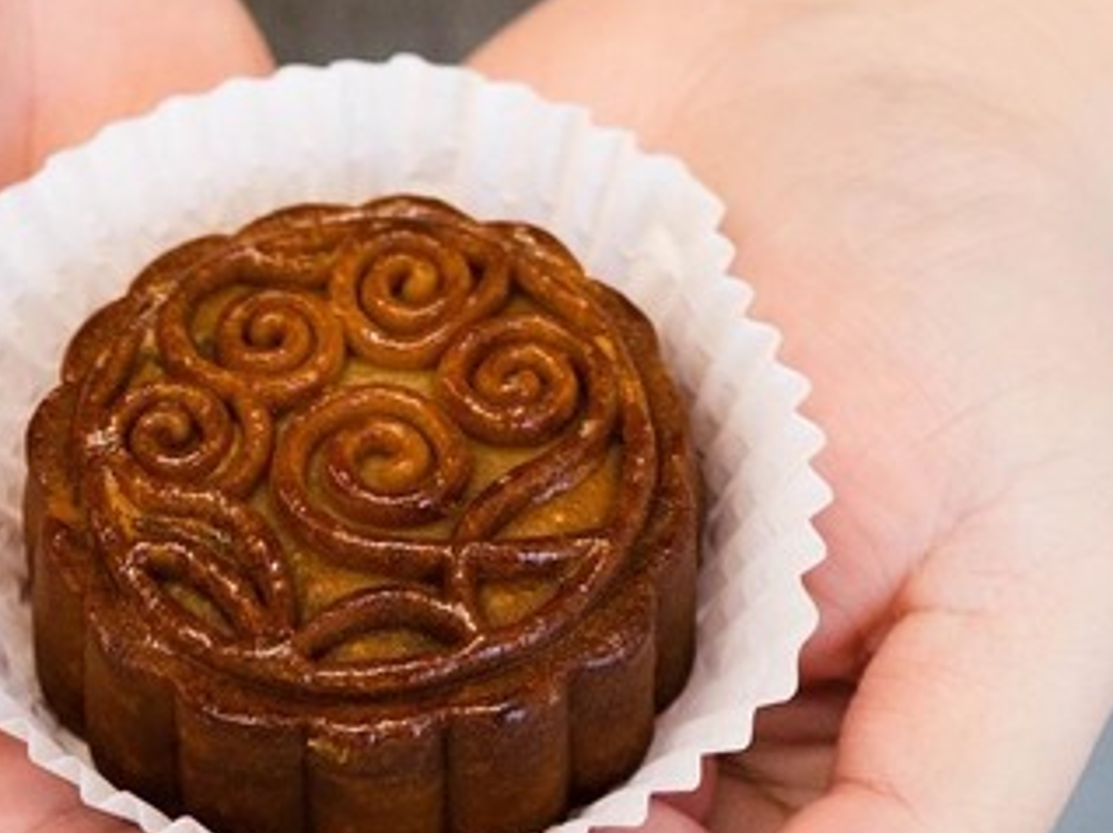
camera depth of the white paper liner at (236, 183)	349 millimetres
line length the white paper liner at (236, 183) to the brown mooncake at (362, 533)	43 millimetres
